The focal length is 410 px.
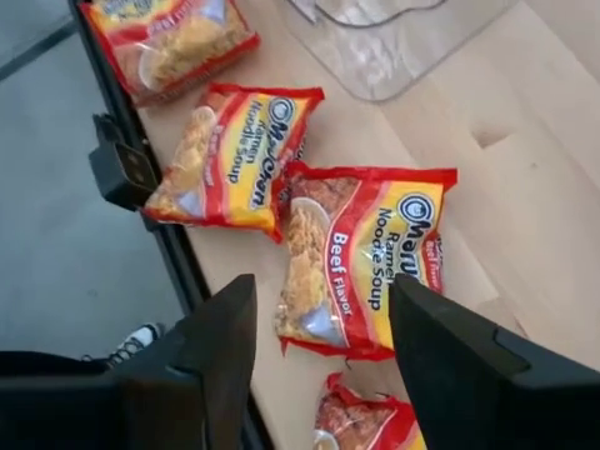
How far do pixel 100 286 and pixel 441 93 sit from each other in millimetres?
1288

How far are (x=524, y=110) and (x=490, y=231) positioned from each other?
0.096 meters

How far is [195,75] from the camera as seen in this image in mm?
362

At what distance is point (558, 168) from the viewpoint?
29.1cm

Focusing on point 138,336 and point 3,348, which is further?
point 3,348

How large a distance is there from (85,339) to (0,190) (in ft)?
2.312

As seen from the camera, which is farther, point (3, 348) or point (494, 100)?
point (3, 348)

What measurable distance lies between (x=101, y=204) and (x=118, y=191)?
1206 millimetres

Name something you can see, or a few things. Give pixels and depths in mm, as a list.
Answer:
- red beef-flavor packet [364, 255]: 260 mm

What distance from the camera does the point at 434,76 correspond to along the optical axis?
328 mm

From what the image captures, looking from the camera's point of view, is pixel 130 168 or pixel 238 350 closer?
pixel 238 350

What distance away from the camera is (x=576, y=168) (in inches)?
11.35

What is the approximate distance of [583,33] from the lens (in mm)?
307

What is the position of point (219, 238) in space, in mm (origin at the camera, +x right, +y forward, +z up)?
(-68, 342, -11)

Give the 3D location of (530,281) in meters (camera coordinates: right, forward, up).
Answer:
(0.158, 0.280, -0.039)

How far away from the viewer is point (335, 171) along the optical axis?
0.980 ft

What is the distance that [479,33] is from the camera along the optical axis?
326 millimetres

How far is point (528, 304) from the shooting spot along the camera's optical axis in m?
0.277
